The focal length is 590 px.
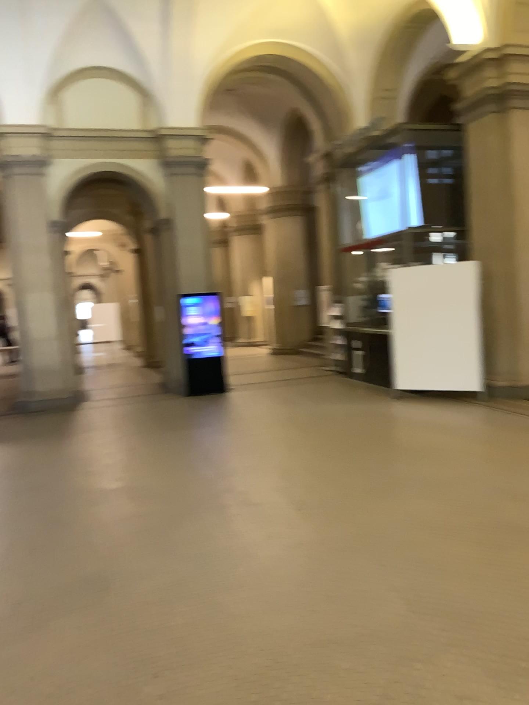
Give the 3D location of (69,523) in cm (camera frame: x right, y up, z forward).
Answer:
(-145, -133, 441)

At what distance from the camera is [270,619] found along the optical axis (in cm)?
291

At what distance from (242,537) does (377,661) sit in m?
1.54

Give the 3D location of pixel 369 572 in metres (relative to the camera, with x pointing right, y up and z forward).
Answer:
(0.60, -1.28, 3.32)

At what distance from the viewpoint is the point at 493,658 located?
2.50 metres

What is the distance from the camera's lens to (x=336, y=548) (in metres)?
3.67

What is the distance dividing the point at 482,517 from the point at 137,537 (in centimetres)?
236

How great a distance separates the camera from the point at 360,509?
426cm

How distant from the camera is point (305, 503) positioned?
175 inches

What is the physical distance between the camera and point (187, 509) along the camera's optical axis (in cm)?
453

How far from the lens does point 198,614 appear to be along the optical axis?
3014mm

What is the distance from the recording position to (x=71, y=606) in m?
3.21

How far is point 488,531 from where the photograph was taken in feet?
12.4

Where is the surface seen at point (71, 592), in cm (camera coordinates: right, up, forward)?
(-109, -141, 337)
